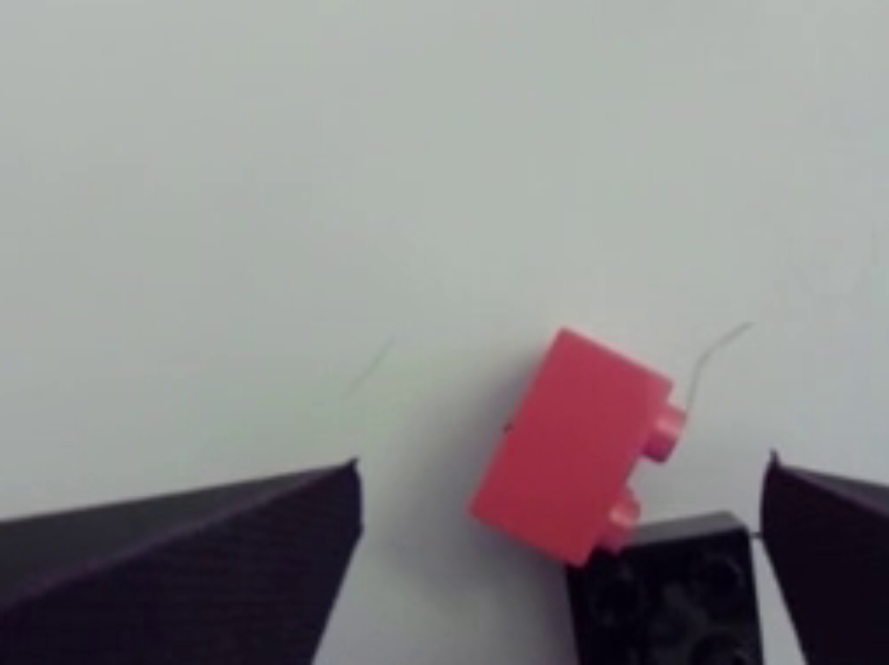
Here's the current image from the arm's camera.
Operator: If I poke the small red brick located at (582, 446) on its left side, will it slide toward the centre of the photo?
Robot: no
Operator: Suppose a haze effect is added that grows stronger toward the bottom of the picture; which of the black brick located at (673, 624) or the small red brick located at (582, 446) looks hazier?
Robot: the black brick
Operator: Does the right side of the frame lie nearer to the small red brick located at (582, 446) than the left side does?
Robot: yes
